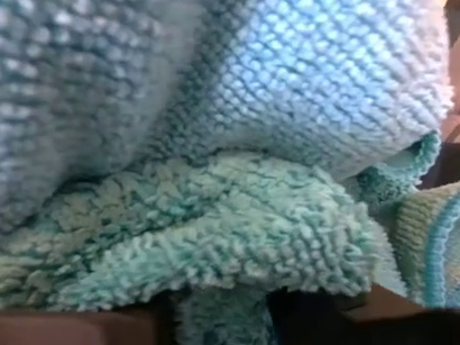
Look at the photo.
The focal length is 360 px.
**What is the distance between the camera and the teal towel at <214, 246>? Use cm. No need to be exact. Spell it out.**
Seven centimetres.

